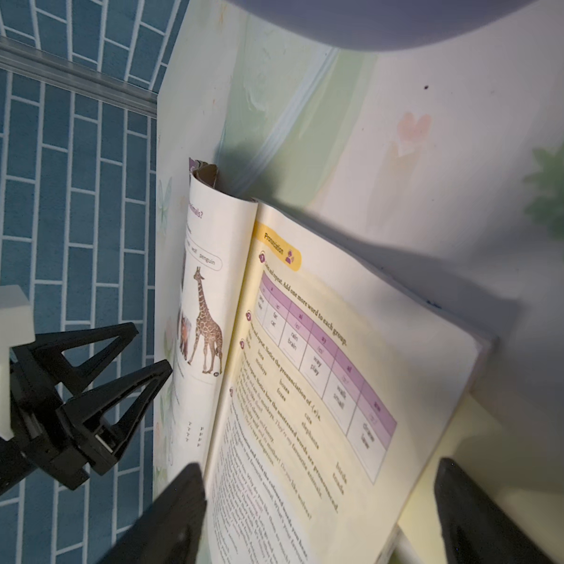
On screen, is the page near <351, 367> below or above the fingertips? Above
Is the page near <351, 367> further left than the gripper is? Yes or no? No
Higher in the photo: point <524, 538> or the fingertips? The fingertips
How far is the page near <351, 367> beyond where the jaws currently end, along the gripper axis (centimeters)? 5.0 cm
